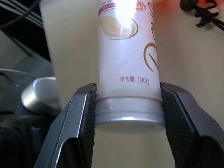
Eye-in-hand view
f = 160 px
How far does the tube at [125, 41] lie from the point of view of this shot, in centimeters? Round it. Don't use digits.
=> Ten centimetres.
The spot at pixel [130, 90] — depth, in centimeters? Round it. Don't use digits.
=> Eight centimetres.
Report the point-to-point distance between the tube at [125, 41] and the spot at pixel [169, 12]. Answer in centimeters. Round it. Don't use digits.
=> Ten centimetres.
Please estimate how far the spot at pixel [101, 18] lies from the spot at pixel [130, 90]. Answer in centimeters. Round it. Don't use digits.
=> Six centimetres.
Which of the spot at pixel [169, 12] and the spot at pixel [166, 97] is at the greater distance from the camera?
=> The spot at pixel [169, 12].
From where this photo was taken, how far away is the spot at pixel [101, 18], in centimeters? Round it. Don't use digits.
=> Eleven centimetres.
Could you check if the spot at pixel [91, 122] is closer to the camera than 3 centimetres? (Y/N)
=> N.
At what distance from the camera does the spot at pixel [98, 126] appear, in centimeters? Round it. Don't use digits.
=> Nine centimetres.
